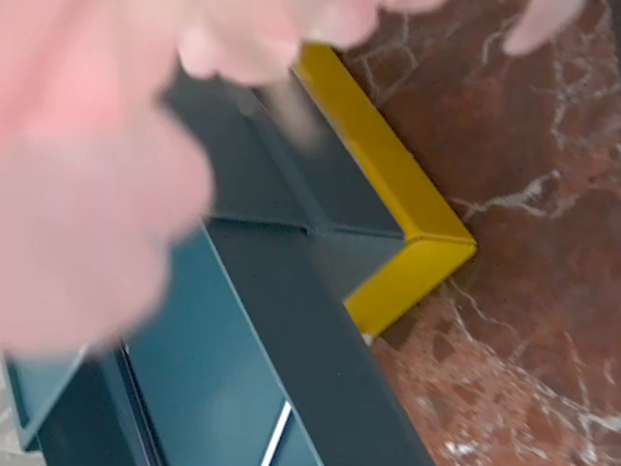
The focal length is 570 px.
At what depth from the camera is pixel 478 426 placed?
363 millimetres

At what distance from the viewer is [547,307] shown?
0.347m

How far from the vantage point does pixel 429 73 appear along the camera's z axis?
0.403 m

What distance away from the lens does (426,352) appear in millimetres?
388

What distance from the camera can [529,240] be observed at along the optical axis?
35.6cm

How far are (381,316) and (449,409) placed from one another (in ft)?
0.223

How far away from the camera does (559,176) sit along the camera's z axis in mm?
349

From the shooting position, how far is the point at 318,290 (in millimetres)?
226

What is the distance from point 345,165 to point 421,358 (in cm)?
14.3

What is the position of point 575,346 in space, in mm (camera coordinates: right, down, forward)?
(134, 59, 337)

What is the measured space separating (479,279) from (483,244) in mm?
19

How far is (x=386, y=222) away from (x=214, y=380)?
0.114m

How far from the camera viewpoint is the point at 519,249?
35.8 cm

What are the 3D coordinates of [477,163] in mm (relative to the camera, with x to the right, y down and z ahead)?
(94, -37, 378)

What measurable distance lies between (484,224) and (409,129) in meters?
0.079

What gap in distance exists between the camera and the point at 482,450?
14.21 inches

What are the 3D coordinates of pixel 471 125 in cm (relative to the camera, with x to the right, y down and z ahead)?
(9.1, -5.8, 38.2)
